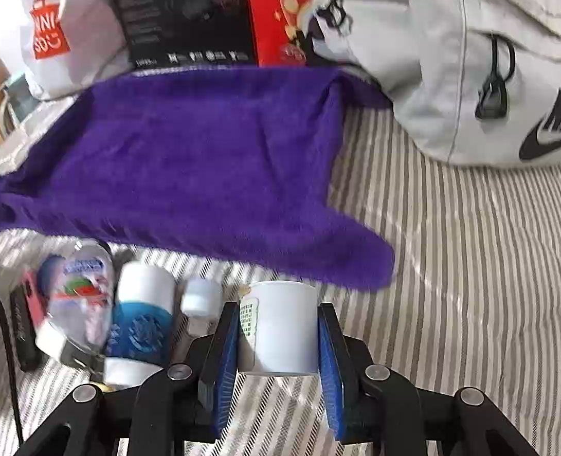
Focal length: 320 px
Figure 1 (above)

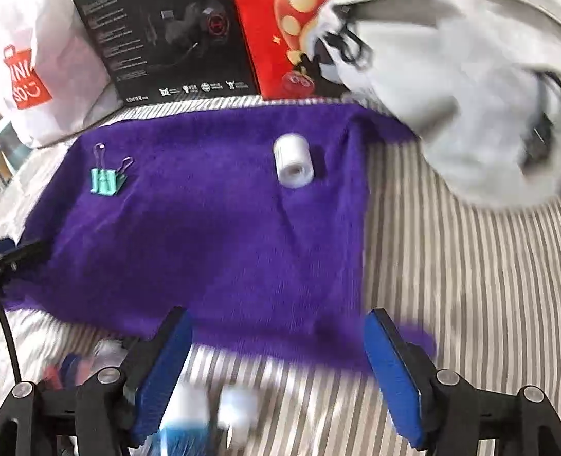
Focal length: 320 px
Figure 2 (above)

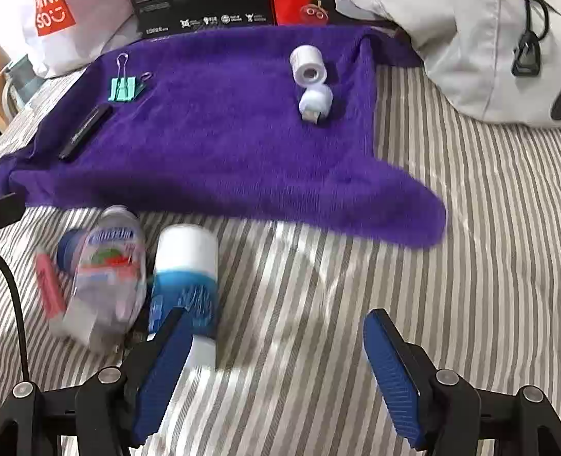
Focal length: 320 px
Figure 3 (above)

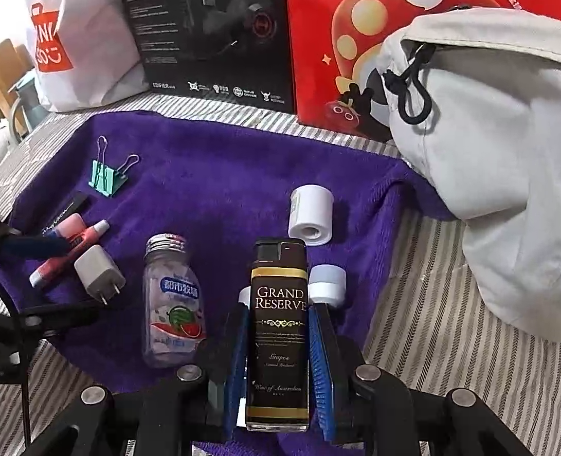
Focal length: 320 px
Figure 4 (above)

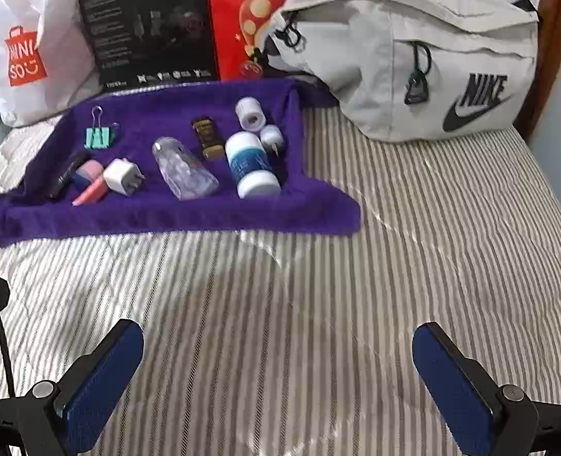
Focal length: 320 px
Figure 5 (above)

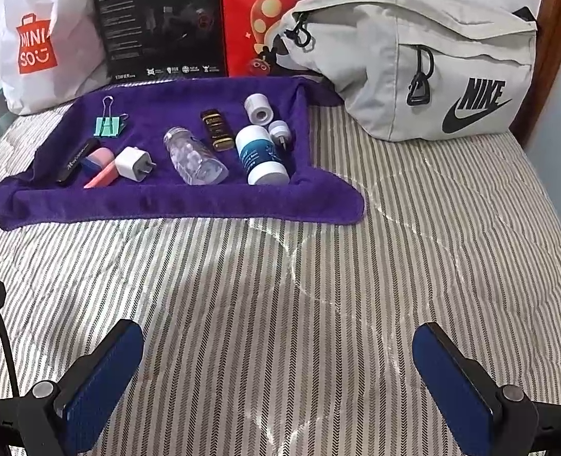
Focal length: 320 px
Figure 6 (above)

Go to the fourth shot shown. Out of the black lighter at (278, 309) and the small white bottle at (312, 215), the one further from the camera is the small white bottle.
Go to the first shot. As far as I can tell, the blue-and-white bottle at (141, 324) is 0.155 meters from the camera.
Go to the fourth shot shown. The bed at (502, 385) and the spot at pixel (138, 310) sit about 0.250 meters from each other.
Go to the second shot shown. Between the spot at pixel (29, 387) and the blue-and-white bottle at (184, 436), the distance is 0.107 meters.
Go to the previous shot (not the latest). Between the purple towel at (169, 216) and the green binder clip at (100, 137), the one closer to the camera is the purple towel.
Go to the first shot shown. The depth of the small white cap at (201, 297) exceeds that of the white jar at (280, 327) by 0.087 meters.
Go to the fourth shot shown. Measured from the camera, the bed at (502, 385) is 0.147 meters away.
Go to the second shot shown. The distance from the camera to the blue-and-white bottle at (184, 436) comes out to 0.139 meters.
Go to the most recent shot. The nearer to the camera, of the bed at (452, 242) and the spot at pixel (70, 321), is the spot at pixel (70, 321).
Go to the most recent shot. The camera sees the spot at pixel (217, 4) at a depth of 0.360 meters.
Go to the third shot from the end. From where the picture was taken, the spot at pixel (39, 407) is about 0.158 meters away.
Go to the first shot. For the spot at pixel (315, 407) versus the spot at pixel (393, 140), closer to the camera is the spot at pixel (315, 407).
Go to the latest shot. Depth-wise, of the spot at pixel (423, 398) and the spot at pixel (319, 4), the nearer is the spot at pixel (423, 398).
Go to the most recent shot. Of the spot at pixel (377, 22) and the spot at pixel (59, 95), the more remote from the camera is the spot at pixel (59, 95).
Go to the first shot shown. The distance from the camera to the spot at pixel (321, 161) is 0.213 meters.
